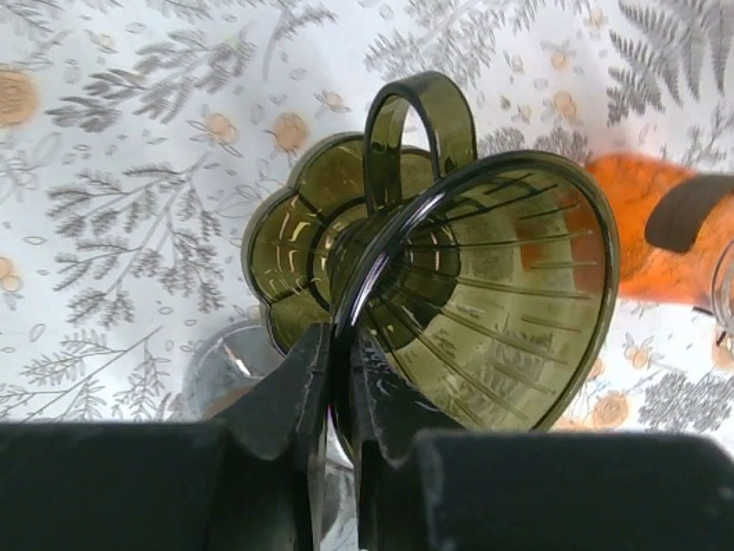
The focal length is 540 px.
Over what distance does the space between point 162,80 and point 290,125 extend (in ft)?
0.228

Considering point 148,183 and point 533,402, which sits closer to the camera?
point 533,402

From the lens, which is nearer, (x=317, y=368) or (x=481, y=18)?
(x=317, y=368)

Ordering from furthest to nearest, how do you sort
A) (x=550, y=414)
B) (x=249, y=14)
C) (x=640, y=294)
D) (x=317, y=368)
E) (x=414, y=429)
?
(x=640, y=294) > (x=249, y=14) > (x=550, y=414) > (x=317, y=368) > (x=414, y=429)

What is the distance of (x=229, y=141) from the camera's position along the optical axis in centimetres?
28.8

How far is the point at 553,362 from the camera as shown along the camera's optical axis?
7.37 inches

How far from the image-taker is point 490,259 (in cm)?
19.2

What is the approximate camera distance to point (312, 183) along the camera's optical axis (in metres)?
0.186

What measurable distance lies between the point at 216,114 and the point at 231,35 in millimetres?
41

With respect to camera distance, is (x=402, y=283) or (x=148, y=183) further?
(x=148, y=183)

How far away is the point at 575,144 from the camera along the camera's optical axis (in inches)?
13.13

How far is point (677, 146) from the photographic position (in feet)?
1.146

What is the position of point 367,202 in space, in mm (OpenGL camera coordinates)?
(0, 24, -181)

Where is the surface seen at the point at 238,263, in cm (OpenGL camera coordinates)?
(-7.3, 0.7, -30.3)

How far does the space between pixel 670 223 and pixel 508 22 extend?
14.4 centimetres

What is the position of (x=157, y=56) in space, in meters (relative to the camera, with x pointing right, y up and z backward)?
(-0.108, 0.113, -0.271)

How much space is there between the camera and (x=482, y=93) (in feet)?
1.028

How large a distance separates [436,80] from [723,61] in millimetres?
301

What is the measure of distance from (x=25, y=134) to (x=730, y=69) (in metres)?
0.417

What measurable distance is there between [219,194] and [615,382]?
11.50 inches

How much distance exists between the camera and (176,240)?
0.293 metres

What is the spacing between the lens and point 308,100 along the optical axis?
29.2 centimetres

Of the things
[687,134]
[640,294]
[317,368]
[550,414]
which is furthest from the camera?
[687,134]
